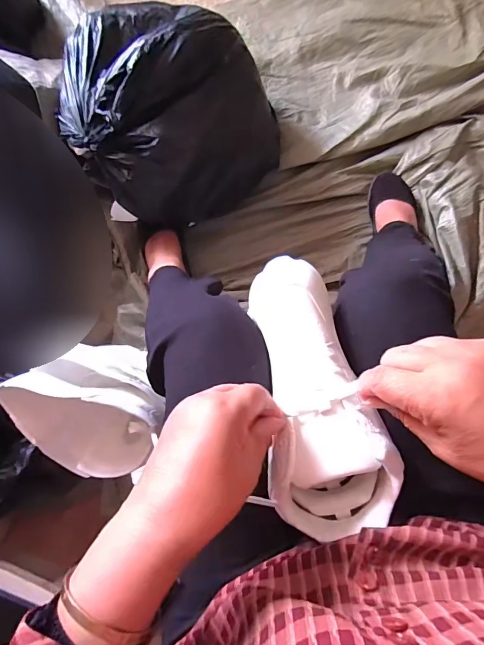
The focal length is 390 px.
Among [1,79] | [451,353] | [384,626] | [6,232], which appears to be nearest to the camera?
[384,626]

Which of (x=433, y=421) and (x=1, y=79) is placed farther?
(x=1, y=79)

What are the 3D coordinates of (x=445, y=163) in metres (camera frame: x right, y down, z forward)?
(0.410, -0.320, 0.793)

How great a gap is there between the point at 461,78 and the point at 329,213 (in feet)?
1.254

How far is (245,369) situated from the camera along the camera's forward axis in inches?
14.06

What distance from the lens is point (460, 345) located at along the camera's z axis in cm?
25.8

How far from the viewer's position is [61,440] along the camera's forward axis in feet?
1.825

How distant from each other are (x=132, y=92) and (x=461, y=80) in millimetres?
668

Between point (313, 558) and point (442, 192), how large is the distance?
2.429 ft

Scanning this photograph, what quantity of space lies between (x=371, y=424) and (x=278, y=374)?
9.3 centimetres

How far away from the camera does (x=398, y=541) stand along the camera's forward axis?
285 mm

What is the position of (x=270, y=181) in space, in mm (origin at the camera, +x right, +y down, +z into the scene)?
(60, -299, 831)

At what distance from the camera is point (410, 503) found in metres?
0.573

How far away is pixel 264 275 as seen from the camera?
385mm

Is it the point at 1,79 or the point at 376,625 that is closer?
the point at 376,625

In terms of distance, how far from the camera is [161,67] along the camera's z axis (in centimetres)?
62.2

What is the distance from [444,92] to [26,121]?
2.717 feet

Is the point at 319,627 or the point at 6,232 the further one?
the point at 6,232

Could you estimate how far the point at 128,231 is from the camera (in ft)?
2.764

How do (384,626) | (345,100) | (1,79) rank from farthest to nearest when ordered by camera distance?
(345,100)
(1,79)
(384,626)

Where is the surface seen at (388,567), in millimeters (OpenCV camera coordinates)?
(106, 178, 285)

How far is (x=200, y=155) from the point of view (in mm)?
723

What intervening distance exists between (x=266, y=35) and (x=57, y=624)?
107.7 centimetres
